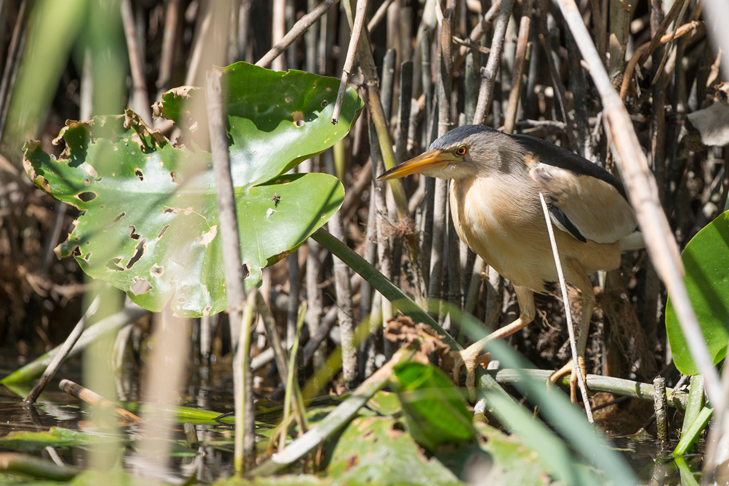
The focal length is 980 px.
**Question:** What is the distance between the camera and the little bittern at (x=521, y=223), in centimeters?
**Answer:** 68.5 centimeters

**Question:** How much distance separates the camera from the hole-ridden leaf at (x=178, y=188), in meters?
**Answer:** 0.626 meters

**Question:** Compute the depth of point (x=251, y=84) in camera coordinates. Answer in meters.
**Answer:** 0.630 meters

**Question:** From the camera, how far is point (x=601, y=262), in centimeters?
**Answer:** 72.1 centimeters

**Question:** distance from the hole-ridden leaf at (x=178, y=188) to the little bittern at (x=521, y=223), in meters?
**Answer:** 0.236 meters

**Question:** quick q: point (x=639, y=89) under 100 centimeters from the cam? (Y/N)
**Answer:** Y

